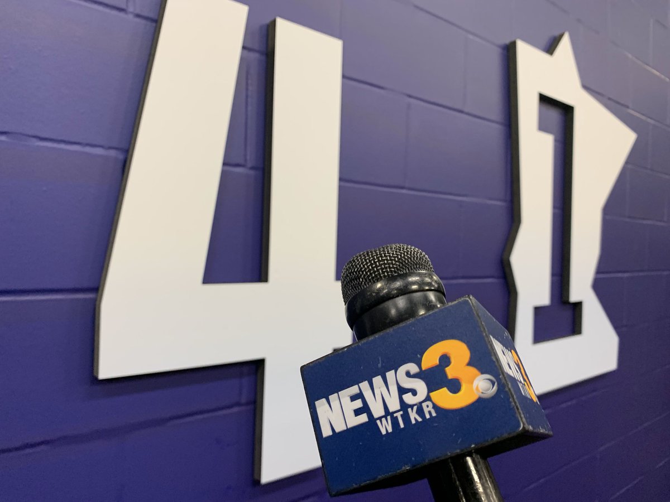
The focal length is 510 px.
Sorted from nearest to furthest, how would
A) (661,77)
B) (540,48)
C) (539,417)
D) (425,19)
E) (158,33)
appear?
(539,417)
(158,33)
(425,19)
(540,48)
(661,77)

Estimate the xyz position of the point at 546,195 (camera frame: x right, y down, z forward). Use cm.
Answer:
(53, -14, 127)

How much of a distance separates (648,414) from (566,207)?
0.88 m

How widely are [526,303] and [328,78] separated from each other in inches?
28.3

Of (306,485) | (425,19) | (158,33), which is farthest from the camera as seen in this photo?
(425,19)

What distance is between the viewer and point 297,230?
80cm

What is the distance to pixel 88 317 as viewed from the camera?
2.10 ft

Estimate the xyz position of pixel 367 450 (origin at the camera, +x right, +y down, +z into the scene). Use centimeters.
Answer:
(2, 15, 38)

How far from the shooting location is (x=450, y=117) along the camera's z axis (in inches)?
42.4

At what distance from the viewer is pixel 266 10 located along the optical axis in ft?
2.61

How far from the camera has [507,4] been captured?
119 cm

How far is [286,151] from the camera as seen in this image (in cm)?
79

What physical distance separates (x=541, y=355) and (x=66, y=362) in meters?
1.04

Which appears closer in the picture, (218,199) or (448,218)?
(218,199)

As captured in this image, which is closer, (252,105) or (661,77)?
(252,105)

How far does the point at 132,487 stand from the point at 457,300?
0.55 meters

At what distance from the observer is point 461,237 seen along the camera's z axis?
1.10 meters

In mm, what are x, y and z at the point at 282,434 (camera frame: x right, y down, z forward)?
(-82, 285, 792)

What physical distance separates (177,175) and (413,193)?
484mm

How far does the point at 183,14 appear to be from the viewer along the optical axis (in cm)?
69

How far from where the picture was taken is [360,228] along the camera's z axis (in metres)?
0.92

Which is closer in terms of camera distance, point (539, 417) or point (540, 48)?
point (539, 417)

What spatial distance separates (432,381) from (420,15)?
862mm
